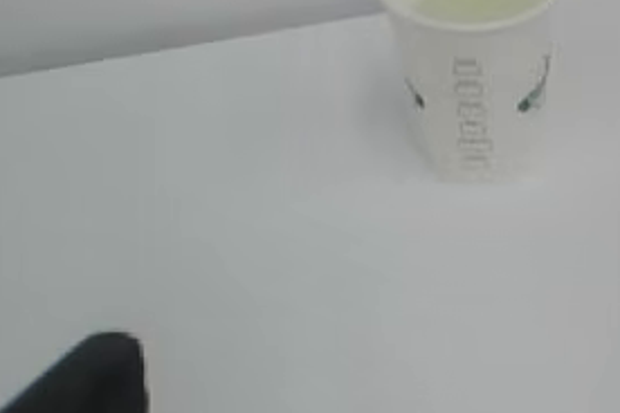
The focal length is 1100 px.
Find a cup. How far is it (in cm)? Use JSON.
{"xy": [472, 54], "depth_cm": 48.2}
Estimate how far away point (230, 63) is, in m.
0.661
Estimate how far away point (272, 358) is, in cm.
49.8
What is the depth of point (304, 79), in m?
0.643
